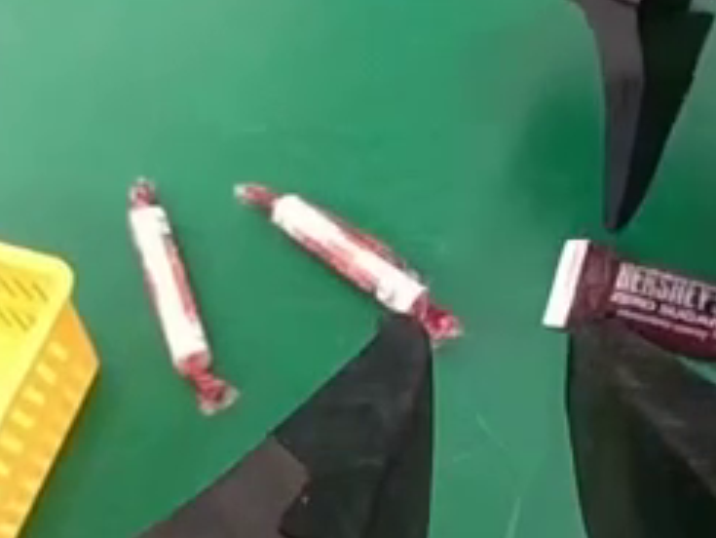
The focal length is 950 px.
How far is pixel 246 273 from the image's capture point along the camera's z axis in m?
0.319

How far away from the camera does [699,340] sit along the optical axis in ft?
0.902

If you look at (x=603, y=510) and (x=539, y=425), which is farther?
(x=539, y=425)

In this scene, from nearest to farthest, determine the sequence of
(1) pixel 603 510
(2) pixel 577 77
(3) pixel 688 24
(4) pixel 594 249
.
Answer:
(1) pixel 603 510 → (3) pixel 688 24 → (4) pixel 594 249 → (2) pixel 577 77

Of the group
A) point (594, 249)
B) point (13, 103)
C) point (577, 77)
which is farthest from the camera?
point (13, 103)

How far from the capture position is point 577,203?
306 millimetres

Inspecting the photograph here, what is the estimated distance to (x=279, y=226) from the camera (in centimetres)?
32.3

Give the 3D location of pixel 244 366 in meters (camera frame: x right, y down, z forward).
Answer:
(-0.035, 0.030, 0.303)

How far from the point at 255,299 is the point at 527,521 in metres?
0.111

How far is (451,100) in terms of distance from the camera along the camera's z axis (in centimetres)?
33.4

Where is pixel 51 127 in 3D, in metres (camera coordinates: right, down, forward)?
(-0.117, -0.055, 0.366)

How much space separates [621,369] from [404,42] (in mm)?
278

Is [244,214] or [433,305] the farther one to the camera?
[244,214]

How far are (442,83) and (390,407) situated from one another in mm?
270

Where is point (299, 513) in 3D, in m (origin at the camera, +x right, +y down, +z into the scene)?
(-0.004, 0.016, 0.065)

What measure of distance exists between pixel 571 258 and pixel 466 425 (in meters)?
0.062

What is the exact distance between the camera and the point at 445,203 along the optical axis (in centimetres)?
31.5

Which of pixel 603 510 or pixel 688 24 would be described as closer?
pixel 603 510

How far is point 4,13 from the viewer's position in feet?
1.317

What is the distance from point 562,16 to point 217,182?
0.140 metres

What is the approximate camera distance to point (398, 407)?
82 millimetres

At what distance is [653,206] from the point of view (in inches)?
11.85

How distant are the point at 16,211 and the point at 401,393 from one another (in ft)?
0.971
